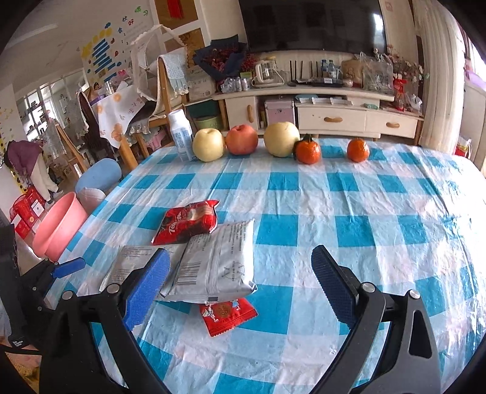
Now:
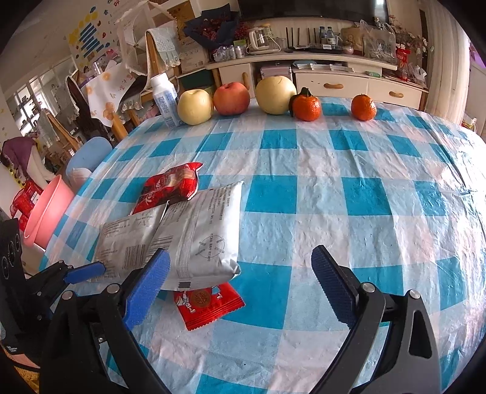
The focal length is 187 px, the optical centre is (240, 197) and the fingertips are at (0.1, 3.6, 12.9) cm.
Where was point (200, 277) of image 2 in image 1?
[225, 293]
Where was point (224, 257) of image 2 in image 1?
[244, 278]
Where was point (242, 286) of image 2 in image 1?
[254, 301]
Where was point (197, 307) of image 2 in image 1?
[220, 317]
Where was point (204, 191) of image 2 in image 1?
[222, 226]
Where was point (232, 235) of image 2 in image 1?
[249, 262]
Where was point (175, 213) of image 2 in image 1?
[199, 243]
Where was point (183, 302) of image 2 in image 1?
[209, 313]
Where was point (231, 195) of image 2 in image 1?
[246, 231]
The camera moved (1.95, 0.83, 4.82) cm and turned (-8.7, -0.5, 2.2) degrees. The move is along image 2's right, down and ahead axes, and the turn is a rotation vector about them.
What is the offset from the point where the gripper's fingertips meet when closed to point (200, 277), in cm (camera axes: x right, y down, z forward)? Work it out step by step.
In image 1: (225, 293)
Lens distortion: too large to triangulate
Depth ≈ 11.9 cm
Right of the camera ≈ -2.8 cm
Down from the camera ≈ 5.5 cm
Offset = (right, down, depth) - fingertips = (-2.8, 5.5, 11.9) - (0.1, 3.6, 12.9) = (-2.9, 1.9, -1.0) cm
Would closing now pinch that exact spot? maybe
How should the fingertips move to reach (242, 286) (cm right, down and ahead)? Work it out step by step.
In image 1: (254, 301)
Lens distortion: too large to triangulate
Depth ≈ 14.9 cm
Right of the camera ≈ 0.2 cm
Down from the camera ≈ 7.7 cm
Offset = (right, down, depth) - fingertips = (0.2, 7.7, 14.9) - (0.1, 3.6, 12.9) = (0.1, 4.1, 2.0) cm
Would closing now pinch that exact spot? no
